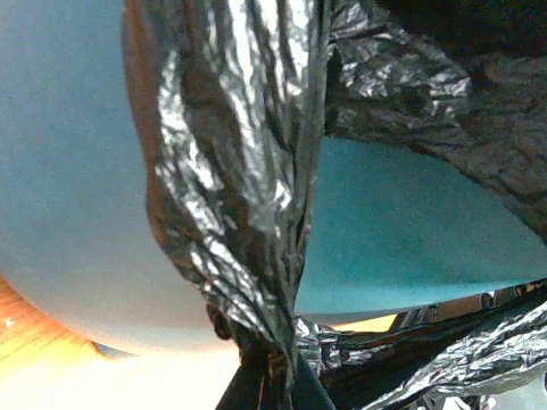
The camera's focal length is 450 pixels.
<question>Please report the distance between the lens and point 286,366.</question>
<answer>Looks like 2.9 in.</answer>
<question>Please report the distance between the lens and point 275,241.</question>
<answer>Looks like 2.7 in.</answer>
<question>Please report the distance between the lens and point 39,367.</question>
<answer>Looks like 7.6 in.</answer>
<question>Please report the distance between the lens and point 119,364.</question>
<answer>Looks like 8.7 in.</answer>
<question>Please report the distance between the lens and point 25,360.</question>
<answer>Looks like 7.5 in.</answer>
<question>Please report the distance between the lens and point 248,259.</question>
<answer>Looks like 2.8 in.</answer>
